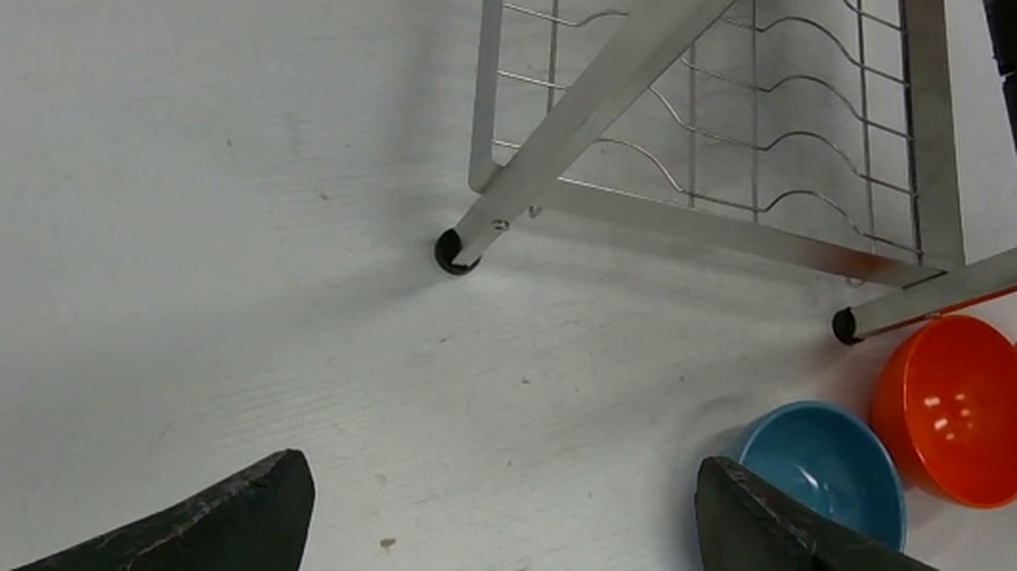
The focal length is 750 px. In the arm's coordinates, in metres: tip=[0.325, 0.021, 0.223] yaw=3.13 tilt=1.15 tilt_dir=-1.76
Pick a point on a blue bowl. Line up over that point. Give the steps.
Blue bowl: at (815, 449)
Spot straight below the gripper: (341, 524)
Gap right in the picture ~ 0.258 m
Gap up in the picture ~ 0.048 m
Picture right, in the arm's axes = (cos(yaw), sin(yaw)) = (cos(3.13), sin(3.13)) = (-1.000, 0.012)
Picture up, in the arm's axes = (-sin(yaw), cos(yaw)) = (-0.012, -1.000)
Move = gap right * picture right + gap up * picture up = 0.258 * (-1.000, 0.012) + 0.048 * (-0.012, -1.000) = (-0.259, -0.045) m
Target = tip + move = (0.325, 0.021) + (-0.259, -0.045) = (0.066, -0.024) m
Length of the move = sqrt((-0.259)**2 + (-0.045)**2) = 0.263 m
Already lined up (within 0.02 m)? 0.263 >= 0.02, so no
